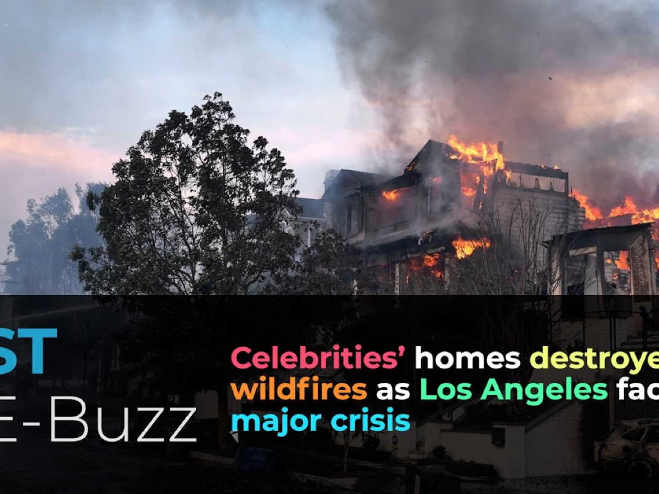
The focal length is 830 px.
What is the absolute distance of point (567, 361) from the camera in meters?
25.7

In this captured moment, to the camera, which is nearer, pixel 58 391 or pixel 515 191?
pixel 515 191

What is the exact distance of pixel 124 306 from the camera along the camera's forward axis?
3022 cm

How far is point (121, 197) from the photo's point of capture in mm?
30312

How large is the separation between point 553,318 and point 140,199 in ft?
51.6

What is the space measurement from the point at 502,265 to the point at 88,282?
16.2m

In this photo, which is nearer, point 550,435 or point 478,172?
point 550,435

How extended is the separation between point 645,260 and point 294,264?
48.2ft

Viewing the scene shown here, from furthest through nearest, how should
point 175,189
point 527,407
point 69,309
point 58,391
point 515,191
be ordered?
point 69,309 > point 58,391 > point 515,191 > point 175,189 > point 527,407

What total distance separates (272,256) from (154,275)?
418 centimetres

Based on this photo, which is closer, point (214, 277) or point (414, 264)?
point (214, 277)

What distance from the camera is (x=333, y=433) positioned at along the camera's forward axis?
2714 centimetres

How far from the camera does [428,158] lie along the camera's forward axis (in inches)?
1935

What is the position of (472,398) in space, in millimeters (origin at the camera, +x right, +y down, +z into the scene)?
(4511, 4788, 26252)

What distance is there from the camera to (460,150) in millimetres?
52277

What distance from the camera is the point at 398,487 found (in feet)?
63.1

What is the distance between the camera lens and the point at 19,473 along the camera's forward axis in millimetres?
21136

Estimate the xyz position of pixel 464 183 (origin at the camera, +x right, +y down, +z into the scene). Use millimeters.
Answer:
(7808, -3674, 48054)

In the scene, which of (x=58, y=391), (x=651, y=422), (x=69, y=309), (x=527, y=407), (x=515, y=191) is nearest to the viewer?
(x=651, y=422)

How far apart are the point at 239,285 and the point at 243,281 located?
0.49m

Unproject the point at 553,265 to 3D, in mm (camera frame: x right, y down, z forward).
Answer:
(9774, 788, 36230)

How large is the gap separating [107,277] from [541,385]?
15.9 metres

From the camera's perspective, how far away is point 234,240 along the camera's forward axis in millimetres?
29060
